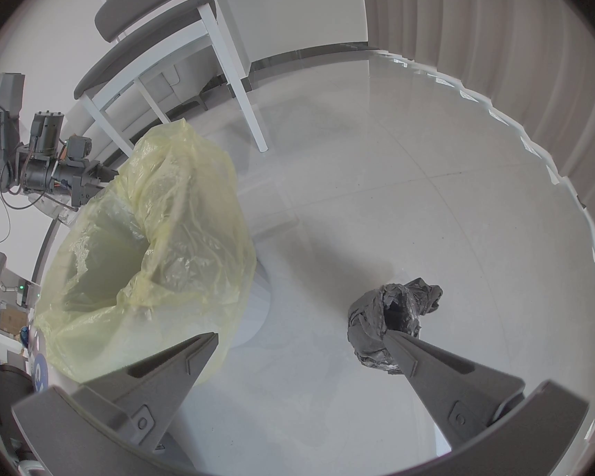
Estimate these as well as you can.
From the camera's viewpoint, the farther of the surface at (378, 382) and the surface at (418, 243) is the surface at (418, 243).
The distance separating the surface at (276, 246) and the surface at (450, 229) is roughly 348 mm.
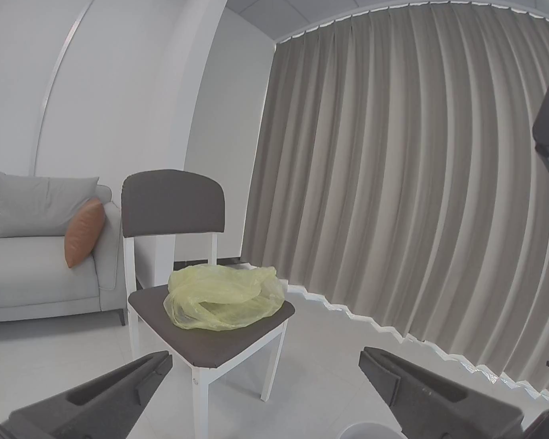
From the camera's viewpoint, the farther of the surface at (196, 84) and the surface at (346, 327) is the surface at (346, 327).
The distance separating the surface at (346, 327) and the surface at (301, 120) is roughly 1913 mm.
